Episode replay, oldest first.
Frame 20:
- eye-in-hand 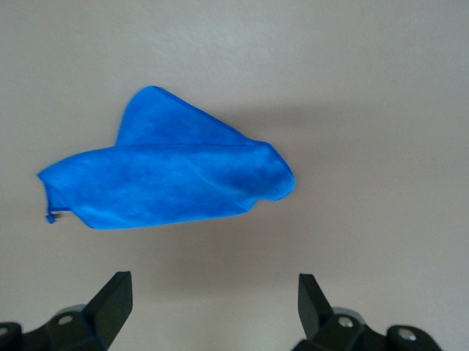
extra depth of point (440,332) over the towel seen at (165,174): 13 cm
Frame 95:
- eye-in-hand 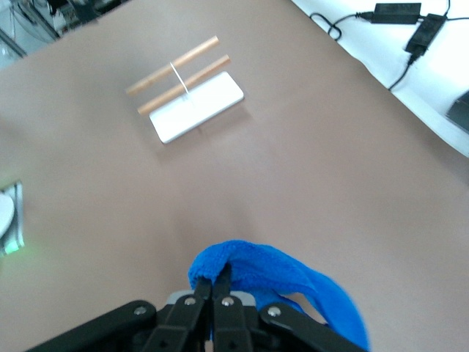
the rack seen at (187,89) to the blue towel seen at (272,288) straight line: 61 cm
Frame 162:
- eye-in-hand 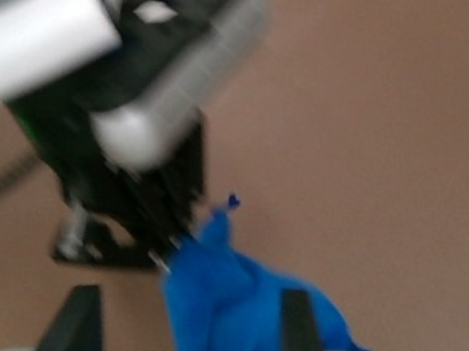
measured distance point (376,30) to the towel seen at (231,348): 46 cm
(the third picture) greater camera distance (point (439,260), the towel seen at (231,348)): Point (439,260)
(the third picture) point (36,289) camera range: 64 cm
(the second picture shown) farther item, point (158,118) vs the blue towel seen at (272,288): Point (158,118)
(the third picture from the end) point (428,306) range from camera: 50 cm
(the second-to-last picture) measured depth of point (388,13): 71 cm
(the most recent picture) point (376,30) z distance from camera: 65 cm
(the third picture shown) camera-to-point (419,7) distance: 65 cm
